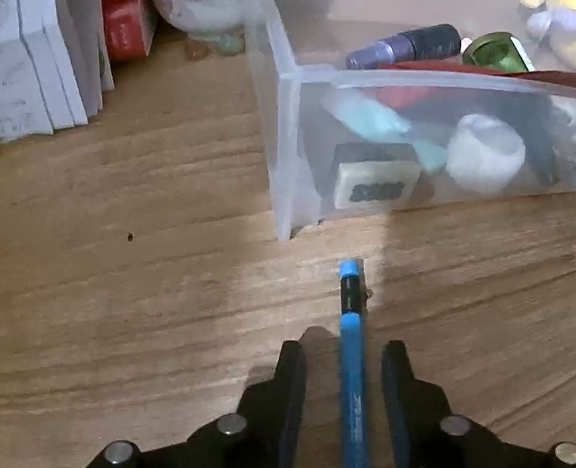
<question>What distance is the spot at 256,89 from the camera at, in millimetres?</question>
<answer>214</answer>
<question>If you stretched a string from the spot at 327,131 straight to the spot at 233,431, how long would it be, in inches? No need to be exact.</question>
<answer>3</answer>
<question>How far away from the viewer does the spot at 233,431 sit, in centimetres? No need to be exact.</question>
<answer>7</answer>
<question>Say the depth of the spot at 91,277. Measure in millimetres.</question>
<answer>147</answer>
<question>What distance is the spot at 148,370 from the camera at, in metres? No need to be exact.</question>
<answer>0.13</answer>
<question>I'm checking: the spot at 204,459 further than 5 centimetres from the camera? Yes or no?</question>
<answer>Yes</answer>
